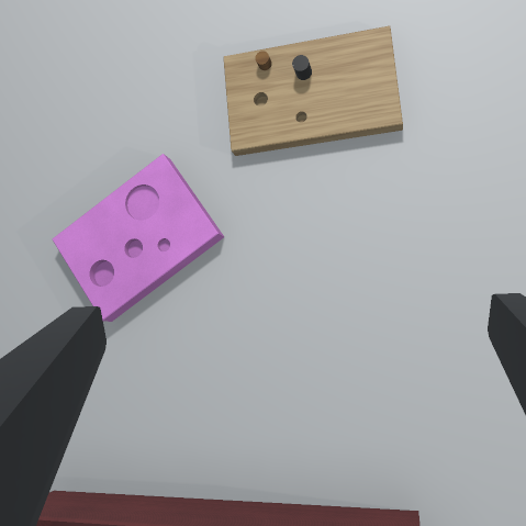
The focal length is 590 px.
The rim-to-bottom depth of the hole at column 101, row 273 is 0.7 cm.
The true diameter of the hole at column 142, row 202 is 2.3 cm.
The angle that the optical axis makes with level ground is 75 deg.
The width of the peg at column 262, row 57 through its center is 0.9 cm.
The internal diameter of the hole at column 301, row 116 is 0.7 cm.
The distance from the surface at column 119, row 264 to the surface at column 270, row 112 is 13.6 cm.
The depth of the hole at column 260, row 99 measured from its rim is 0.7 cm.
